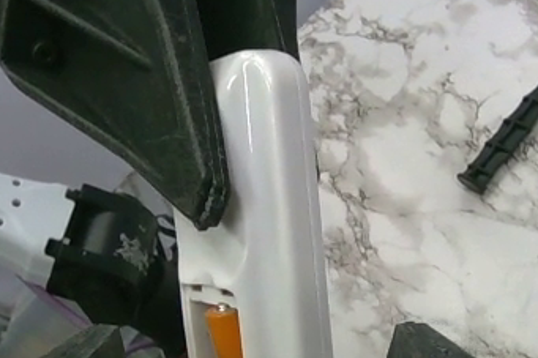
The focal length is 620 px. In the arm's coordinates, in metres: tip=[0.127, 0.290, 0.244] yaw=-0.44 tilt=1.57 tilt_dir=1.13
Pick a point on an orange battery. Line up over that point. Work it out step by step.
Orange battery: pixel (223, 317)
Spot straight below the gripper: (256, 339)
Error right in the image: about -0.006 m
Error up in the image: about 0.006 m
Image right, in the arm's axes = (cos(yaw), sin(yaw)) = (cos(-0.44), sin(-0.44)) = (0.905, -0.426)
Image up, in the arm's axes = (-sin(yaw), cos(yaw)) = (0.426, 0.905)
Move = error right * image right + error up * image up = -0.006 * (0.905, -0.426) + 0.006 * (0.426, 0.905) = (-0.003, 0.008) m
New position = tip + move = (0.127, 0.290) + (-0.003, 0.008) = (0.124, 0.298) m
Distance to move = sqrt((-0.003)^2 + 0.008^2) = 0.009 m
Lined up before moving (within 0.02 m)? 0.009 < 0.02, so yes
